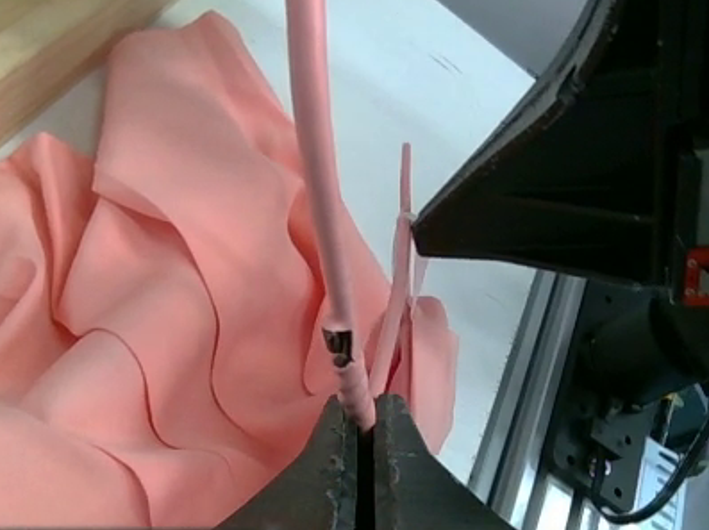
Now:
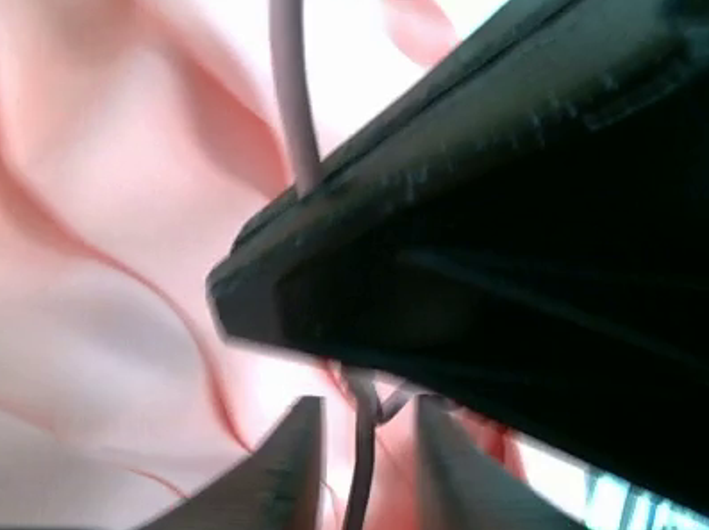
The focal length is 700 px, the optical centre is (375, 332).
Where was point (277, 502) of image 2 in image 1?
on the gripper
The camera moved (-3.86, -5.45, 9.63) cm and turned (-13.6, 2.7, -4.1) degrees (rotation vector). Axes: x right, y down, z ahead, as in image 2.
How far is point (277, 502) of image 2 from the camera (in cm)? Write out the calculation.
Match in image 1: it moves with the camera, so can't triangulate
Estimated depth ~ 9.1 cm
